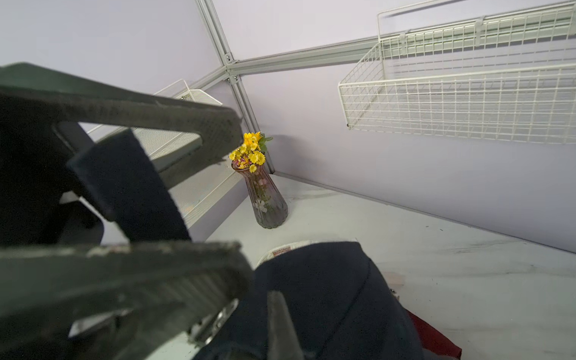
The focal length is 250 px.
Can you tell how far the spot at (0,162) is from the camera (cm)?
7.2 centimetres

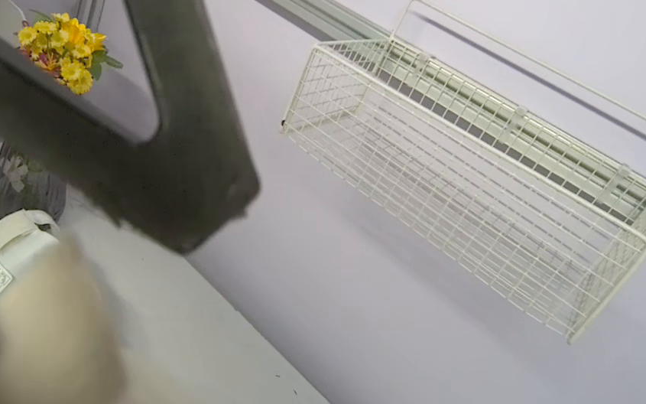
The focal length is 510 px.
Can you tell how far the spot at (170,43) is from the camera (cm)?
6.0 centimetres

